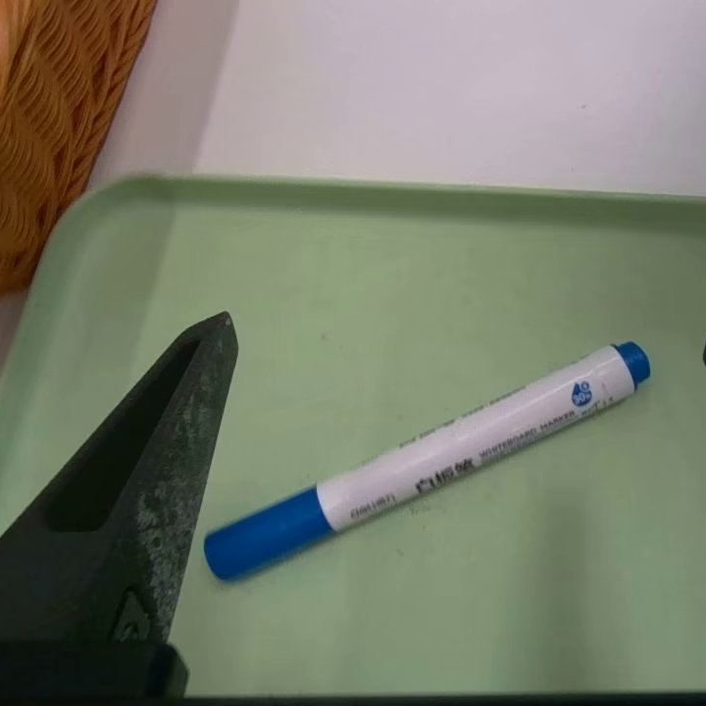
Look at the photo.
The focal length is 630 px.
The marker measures 16mm across.
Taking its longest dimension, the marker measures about 144mm.
